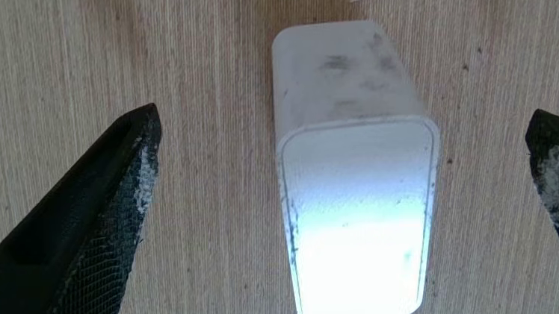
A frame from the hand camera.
Query: Which of the surface at column 60, row 237 and the surface at column 45, row 120 is at the greater distance from the camera? Reply in plain English.
Result: The farther one is the surface at column 45, row 120.
Query: Tell me how far into the scene the surface at column 357, row 16 sits, measured from the camera. Give it in millimeters. Reply in plain English.
Result: Roughly 127 mm.
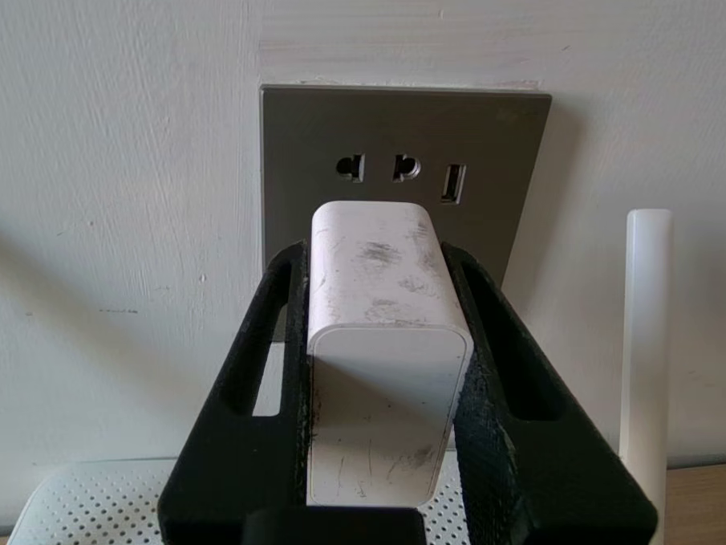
Query: Which of the surface at column 413, row 286 and the surface at column 313, row 111 is at the greater distance from the camera? Reply in plain English.
Result: The farther one is the surface at column 313, row 111.
Query: Tell me how far into the scene the grey wall socket at pixel column 405, row 160 sits, measured from the camera. Give it in millimeters. Reply in plain English.
Result: Roughly 158 mm.
